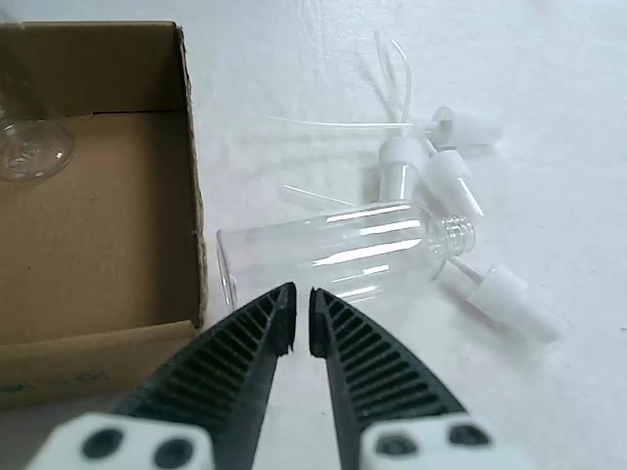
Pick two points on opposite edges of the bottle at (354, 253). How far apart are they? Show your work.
Physical size: about 12.5 cm
Opposite edges: (221, 277), (474, 233)
Size in pixels = sqrt((474 - 221)^2 + (277 - 233)^2) = 257 px
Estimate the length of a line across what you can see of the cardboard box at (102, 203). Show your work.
Physical size: about 15.2 cm
Opposite edges: (102, 23), (102, 391)
Size in pixels = 391 - 23 = 368 px
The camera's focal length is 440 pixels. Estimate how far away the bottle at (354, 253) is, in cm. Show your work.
Distance = focal length * physical size / size in pixels = 440 * 12.5 / 257 = 21.4 cm
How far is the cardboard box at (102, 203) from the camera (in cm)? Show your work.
Distance = focal length * physical size / size in pixels = 440 * 15.2 / 368 = 18.2 cm
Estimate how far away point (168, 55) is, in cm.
20.9
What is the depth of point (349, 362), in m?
0.100
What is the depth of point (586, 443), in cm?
18.7
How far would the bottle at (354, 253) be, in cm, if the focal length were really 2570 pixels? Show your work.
Distance = focal length * physical size / size in pixels = 2570 * 12.5 / 257 = 125.0 cm
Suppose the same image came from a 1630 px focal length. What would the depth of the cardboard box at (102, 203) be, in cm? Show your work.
Distance = focal length * physical size / size in pixels = 1630 * 15.2 / 368 = 67.3 cm
